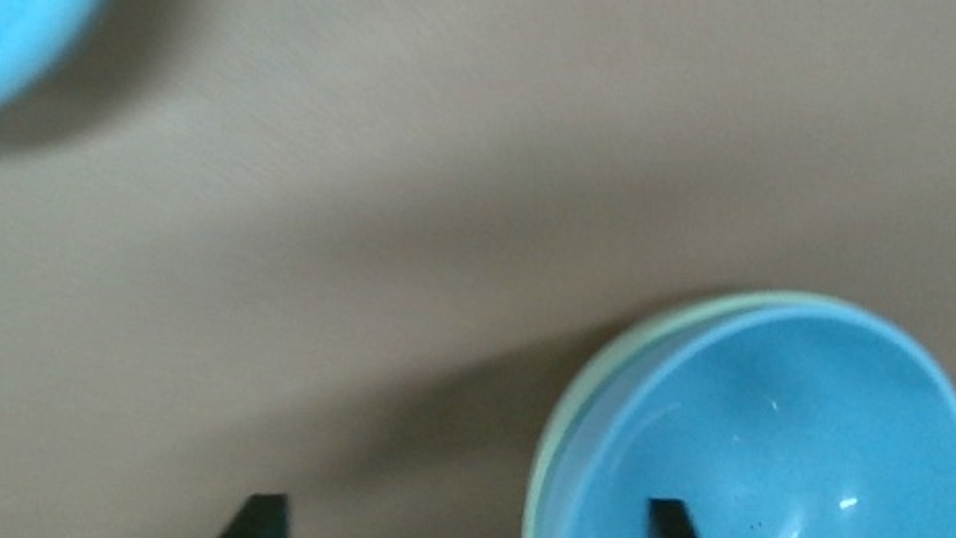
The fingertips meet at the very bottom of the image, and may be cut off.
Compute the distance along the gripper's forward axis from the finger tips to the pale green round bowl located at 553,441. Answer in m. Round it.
0.08 m
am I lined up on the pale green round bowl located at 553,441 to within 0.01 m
no
